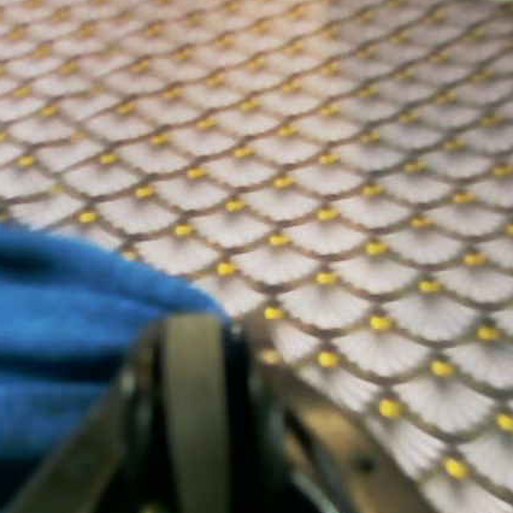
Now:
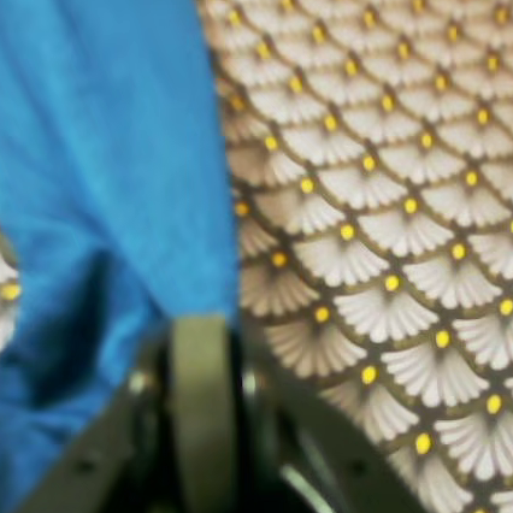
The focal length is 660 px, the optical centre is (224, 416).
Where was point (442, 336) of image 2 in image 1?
[24, 162]
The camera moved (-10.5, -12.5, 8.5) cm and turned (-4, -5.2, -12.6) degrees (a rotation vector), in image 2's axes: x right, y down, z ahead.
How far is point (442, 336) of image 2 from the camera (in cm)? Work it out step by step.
In image 1: (24, 162)
Lens distortion: small
Corrected for the turn = (24, 162) rotated by (4, 5.2, 12.6) degrees = (148, 81)
Disparity in x = 148 - 442 = -294 px
Pixels from centre = 148 - 224 = -76 px
Depth = (focal length * move right - pixels from centre * move ahead) / disparity = (660 * (-10.5) - (-76) * 8.5) / (-294) = (-6930 - (-646)) / (-294) = -6284 / (-294) = 21.4 cm
